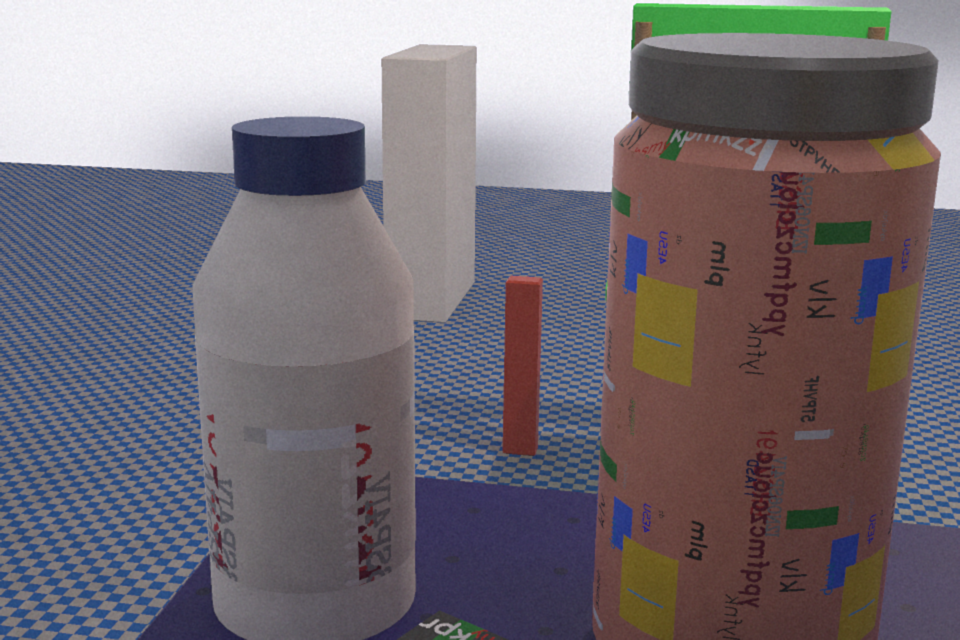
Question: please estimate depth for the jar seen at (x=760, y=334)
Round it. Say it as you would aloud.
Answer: Twenty-three centimetres

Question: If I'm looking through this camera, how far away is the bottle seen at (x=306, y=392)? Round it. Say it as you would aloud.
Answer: Twenty-six centimetres

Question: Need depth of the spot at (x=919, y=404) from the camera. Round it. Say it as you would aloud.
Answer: Two hundred fifty-nine centimetres

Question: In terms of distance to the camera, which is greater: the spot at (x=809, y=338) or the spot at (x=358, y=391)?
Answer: The spot at (x=358, y=391)

